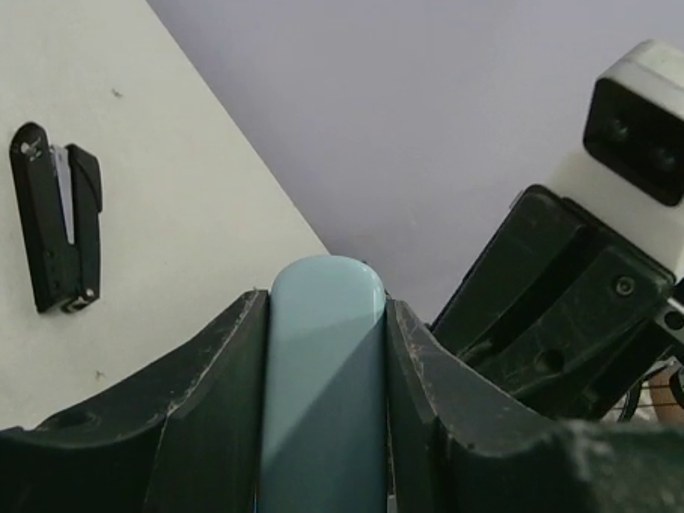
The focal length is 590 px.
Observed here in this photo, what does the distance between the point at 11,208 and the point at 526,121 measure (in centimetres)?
57.0

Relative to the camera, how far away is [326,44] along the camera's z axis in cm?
74.9

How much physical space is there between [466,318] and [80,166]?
1.249 feet

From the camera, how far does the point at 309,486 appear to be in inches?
4.72

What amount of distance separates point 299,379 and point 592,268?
0.373 feet

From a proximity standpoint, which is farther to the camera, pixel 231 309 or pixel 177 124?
pixel 177 124

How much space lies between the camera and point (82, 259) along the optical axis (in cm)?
42.8

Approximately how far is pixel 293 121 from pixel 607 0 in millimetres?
407

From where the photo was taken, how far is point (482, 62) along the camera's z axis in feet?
2.337

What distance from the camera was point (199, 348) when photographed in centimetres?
10.5

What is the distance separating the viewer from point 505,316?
201 millimetres

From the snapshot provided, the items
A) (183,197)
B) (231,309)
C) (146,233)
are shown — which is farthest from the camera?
(183,197)

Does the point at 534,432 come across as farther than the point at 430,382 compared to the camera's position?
No

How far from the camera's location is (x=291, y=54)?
764mm

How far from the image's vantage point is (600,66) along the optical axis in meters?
0.683

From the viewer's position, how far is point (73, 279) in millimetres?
416

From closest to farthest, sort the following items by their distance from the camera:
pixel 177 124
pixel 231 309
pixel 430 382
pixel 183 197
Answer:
pixel 430 382 → pixel 231 309 → pixel 183 197 → pixel 177 124

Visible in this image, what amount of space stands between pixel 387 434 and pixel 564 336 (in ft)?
0.295

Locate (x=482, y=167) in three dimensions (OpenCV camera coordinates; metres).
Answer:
(0.181, -0.115, 0.759)

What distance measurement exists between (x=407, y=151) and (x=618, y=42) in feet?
0.909

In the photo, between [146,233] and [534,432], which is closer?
[534,432]

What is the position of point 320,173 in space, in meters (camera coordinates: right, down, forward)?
(-0.030, -0.114, 0.815)

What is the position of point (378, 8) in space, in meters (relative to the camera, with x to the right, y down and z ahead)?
(0.045, -0.305, 0.718)
